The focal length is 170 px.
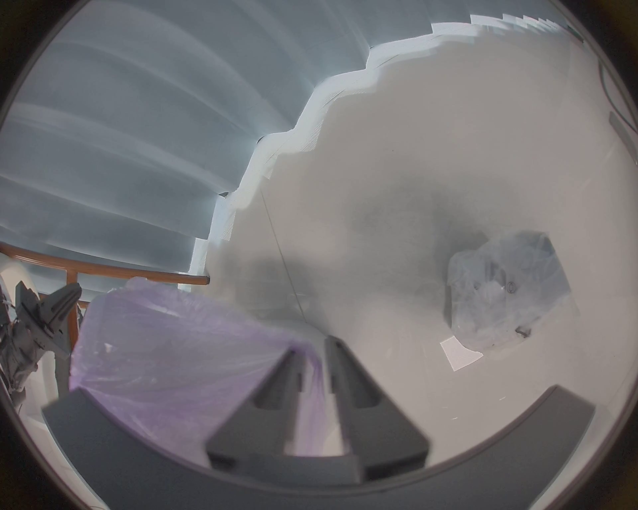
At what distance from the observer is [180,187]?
1.196 ft

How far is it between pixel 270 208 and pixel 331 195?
0.489 ft

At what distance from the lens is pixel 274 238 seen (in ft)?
1.066

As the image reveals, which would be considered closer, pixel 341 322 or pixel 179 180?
pixel 341 322

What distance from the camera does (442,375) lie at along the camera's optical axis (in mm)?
142

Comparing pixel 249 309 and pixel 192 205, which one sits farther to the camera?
pixel 192 205

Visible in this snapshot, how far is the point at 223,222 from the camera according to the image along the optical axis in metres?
0.464

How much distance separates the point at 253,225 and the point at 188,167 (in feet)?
0.664

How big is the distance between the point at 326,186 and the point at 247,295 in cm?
26.6

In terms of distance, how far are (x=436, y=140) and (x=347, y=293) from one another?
0.255 metres

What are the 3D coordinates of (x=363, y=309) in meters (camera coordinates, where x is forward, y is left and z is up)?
(0.209, -0.057, -0.069)

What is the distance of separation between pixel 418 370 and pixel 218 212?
0.621 metres

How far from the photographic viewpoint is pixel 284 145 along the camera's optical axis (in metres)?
0.382

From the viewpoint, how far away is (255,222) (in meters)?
0.374

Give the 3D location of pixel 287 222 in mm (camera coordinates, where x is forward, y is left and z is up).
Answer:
(315, 57, 61)

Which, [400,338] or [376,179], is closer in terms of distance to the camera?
[400,338]

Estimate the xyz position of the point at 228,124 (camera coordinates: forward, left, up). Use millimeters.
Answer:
(310, 206, 302)

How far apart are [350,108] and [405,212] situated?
273 millimetres

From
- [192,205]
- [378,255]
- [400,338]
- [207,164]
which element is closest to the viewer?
[400,338]

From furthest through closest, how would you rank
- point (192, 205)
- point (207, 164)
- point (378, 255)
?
point (192, 205), point (207, 164), point (378, 255)

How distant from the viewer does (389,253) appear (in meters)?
0.204

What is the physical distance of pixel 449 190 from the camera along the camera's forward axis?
173mm

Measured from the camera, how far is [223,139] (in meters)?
0.318
